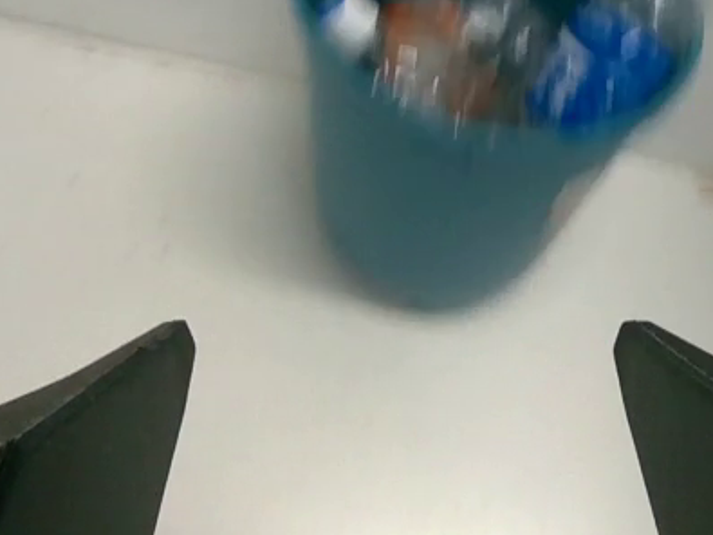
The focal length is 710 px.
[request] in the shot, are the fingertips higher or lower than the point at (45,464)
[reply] higher
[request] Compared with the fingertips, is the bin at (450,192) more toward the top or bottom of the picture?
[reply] top
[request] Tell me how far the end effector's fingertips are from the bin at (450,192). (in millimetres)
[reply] about 270 millimetres
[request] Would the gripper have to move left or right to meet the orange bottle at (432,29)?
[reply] right
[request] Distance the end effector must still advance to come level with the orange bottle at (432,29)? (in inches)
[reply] about 13.2 inches
